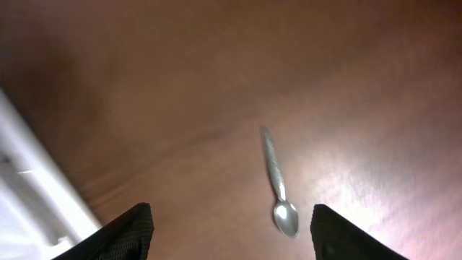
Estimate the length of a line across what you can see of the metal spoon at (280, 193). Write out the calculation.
Real span ≈ 12.8 cm
Edges: (269, 132), (289, 236)
Span in the image = √((289 - 269)² + (236 - 132)²) = 106 px
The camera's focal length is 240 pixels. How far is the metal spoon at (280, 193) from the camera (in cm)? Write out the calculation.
Depth = focal length · real span / span in the image = 240 · 12.8 / 106 = 29.0 cm
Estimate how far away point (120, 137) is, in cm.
25.5
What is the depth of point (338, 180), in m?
0.287
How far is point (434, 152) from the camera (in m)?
0.303
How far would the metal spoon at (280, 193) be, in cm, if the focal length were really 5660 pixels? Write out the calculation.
Depth = focal length · real span / span in the image = 5660 · 12.8 / 106 = 683.5 cm
